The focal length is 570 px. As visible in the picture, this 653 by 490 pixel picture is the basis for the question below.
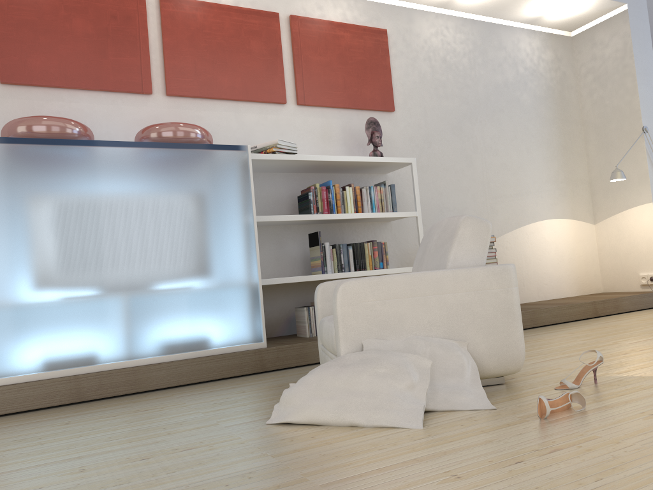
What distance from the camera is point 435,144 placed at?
5.55 meters

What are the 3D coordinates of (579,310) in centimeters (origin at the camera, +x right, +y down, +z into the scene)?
(235, 61, 524)

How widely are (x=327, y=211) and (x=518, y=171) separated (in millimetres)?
2626

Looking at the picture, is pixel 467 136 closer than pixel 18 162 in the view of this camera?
No

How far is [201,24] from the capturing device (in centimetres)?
452

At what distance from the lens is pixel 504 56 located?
6.12m

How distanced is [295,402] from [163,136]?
2184 mm

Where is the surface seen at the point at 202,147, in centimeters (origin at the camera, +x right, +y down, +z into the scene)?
(-83, -65, 376)

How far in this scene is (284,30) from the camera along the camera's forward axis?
4.91 m

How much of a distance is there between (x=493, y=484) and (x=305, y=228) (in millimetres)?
3461

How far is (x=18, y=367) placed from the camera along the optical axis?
3.15m

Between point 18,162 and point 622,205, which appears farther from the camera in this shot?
point 622,205

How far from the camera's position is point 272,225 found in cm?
466

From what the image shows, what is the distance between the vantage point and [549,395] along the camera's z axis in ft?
7.95

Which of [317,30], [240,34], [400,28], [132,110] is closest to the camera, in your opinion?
[132,110]

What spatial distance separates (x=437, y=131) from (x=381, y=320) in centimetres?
346

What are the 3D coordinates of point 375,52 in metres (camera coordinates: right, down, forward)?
(0.46, -1.80, 5.29)

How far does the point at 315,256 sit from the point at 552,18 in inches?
160

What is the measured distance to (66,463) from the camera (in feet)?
6.74

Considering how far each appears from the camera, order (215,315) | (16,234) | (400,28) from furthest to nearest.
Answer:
(400,28) → (215,315) → (16,234)

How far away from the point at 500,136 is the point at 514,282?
3.66 m

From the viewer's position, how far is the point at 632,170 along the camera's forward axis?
6.08 m

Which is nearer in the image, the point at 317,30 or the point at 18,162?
the point at 18,162
